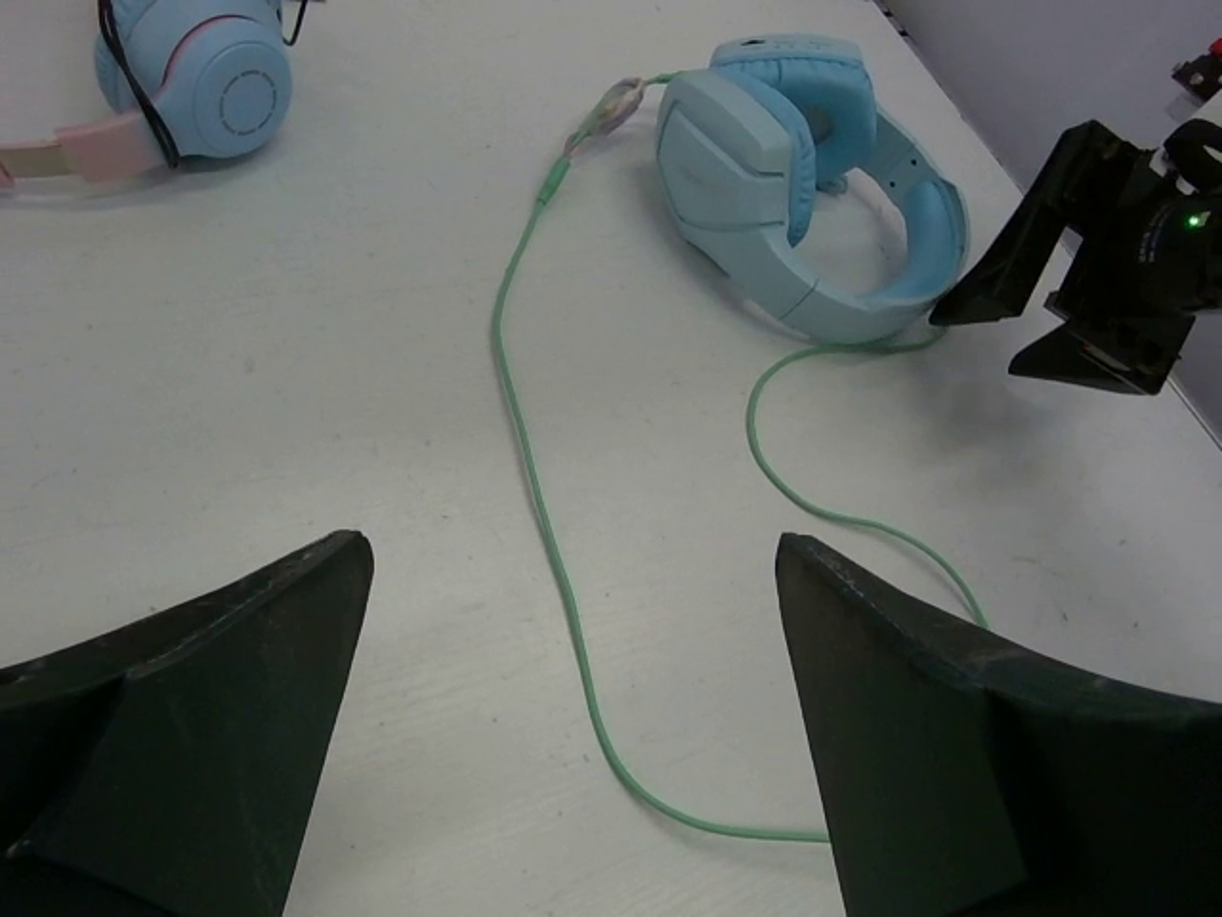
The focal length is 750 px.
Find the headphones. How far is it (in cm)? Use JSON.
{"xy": [760, 128], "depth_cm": 39.6}
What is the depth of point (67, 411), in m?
0.317
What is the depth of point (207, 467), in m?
0.323
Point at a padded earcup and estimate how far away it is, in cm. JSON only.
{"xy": [804, 172], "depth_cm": 40.1}
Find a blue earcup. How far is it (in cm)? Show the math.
Pixel: (210, 62)
Edges: (138, 79), (291, 79)
Size in pixels = 291 - 138 = 153 px
True size ≈ 6.9 cm
Depth = focal length · true size / size in pixels = 750 · 6.9 / 153 = 33.8 cm
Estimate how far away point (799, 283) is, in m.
0.415
